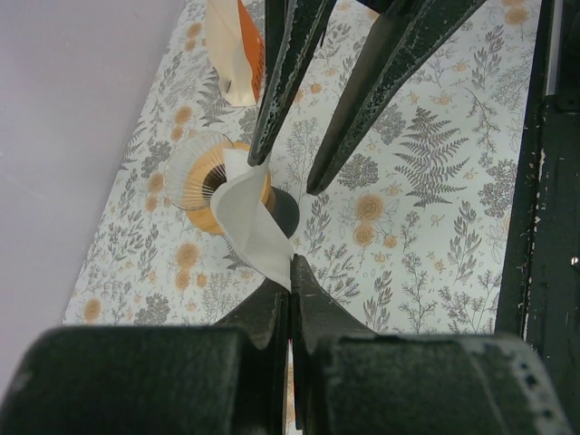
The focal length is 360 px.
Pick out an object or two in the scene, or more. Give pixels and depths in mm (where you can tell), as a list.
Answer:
- coffee filter (246,218)
- orange-and-white box (231,46): 576 mm

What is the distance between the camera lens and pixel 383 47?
106mm

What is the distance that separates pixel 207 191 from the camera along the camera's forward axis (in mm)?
445

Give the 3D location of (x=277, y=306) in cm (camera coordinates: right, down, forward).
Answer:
(-0.5, 2.3, 9.3)

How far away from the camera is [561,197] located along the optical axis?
1.391 ft

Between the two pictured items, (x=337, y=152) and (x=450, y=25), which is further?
(x=337, y=152)

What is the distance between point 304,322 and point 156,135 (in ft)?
2.376

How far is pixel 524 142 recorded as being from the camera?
463 mm

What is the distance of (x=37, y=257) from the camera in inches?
24.34

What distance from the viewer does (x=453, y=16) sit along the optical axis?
9.2 centimetres

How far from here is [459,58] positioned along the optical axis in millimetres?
527

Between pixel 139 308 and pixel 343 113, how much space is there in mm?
598

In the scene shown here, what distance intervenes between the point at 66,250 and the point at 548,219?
77.7 cm

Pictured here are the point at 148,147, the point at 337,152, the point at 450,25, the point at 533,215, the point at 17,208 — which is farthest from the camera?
the point at 148,147

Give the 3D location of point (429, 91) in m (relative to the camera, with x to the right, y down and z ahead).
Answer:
(0.200, -0.191, 0.529)

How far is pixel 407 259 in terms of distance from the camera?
1.548ft

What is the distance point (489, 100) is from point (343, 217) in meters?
0.262

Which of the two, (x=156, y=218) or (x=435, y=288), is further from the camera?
(x=156, y=218)
